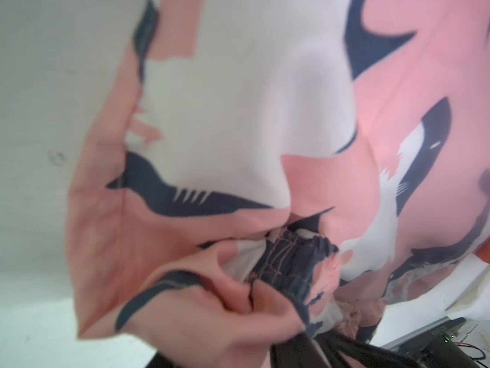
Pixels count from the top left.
Operator: Move the end effector until it points at the pink shorts at (425,127) — how far in each direction, sideways and vertical? Give it in centimetres. Answer in a sentence.
Robot: Translate 9 cm right and 6 cm up.
Operator: After going 2 cm forward, am I still short of the pink shorts at (425,127)? Yes or no?
Robot: Yes
